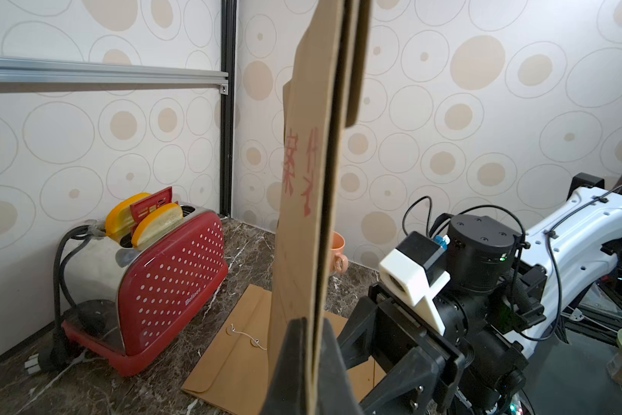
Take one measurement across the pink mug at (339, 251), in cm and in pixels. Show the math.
Real size ≈ 9.9 cm
Edge pixels: (339, 234), (339, 273)
Apparent size = 273 − 234 = 39 px
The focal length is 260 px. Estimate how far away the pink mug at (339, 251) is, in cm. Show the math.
Distance = focal length × real size / apparent size = 260 × 9.9 / 39 = 66.0 cm
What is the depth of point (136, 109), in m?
0.571
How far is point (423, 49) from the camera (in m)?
0.604
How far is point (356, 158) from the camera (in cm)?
74.2
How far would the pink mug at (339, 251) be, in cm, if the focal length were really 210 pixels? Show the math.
Distance = focal length × real size / apparent size = 210 × 9.9 / 39 = 53.3 cm
